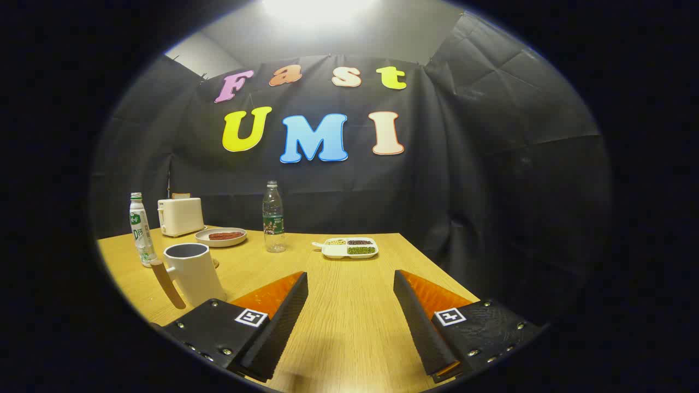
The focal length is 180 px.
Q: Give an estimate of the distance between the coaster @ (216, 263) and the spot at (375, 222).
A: My estimate is 705 millimetres.
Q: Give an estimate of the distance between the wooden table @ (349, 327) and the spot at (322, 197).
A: Roughly 714 millimetres in a straight line.
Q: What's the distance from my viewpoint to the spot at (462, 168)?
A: Roughly 739 millimetres.
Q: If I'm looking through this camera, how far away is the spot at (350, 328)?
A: About 167 millimetres from the camera.
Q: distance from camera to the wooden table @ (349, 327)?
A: Roughly 170 millimetres from the viewpoint.
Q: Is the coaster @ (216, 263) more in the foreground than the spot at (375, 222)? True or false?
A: true
